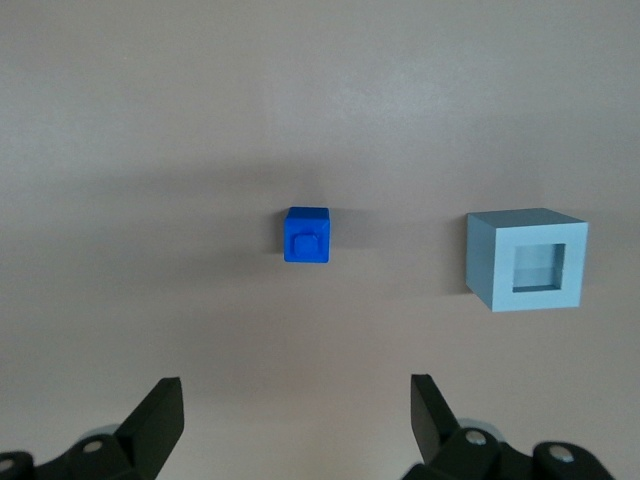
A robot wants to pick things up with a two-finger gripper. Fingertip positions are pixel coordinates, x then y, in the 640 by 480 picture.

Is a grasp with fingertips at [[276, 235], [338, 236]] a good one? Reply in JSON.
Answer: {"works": true}

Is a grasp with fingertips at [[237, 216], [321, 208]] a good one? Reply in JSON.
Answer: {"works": false, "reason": "slips"}

